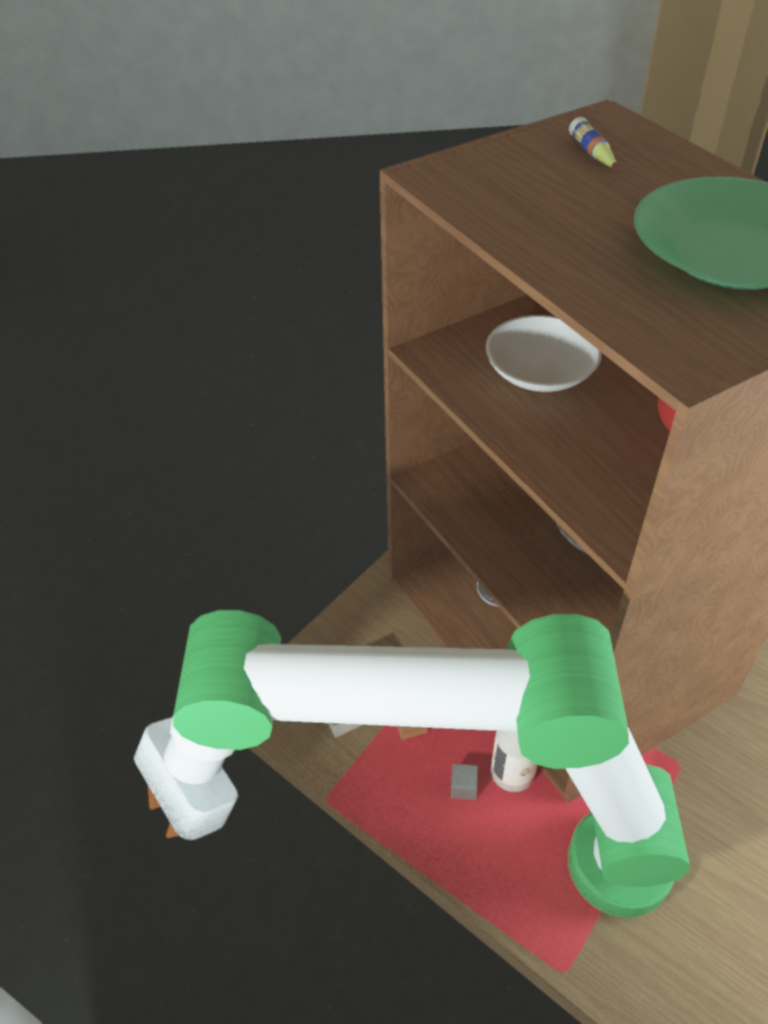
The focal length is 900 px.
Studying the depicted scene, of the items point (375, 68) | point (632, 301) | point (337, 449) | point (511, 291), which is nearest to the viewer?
point (632, 301)

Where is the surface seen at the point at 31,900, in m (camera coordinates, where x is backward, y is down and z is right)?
(-1.600, 0.692, -0.628)

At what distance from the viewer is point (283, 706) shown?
726 millimetres

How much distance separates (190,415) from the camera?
247.6 centimetres

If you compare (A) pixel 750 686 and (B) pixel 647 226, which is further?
(A) pixel 750 686

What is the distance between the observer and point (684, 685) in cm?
94.8

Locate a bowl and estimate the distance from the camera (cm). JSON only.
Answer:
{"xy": [541, 353], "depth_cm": 91.3}

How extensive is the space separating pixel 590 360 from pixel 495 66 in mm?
3034

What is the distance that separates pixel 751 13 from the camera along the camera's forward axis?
273.2 cm

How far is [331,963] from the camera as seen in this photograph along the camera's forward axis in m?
1.52

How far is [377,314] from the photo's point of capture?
2.78 meters

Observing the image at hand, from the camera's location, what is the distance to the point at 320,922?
1.57m

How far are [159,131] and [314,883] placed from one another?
297.9 cm

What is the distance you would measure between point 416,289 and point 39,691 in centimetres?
138.6

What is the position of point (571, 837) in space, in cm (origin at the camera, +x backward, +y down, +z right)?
(-97.3, 35.3, 20.3)

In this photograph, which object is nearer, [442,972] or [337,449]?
[442,972]

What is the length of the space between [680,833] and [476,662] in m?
0.32

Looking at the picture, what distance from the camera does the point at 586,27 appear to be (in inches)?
133.74

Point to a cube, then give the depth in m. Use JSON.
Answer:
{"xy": [464, 781], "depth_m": 0.989}
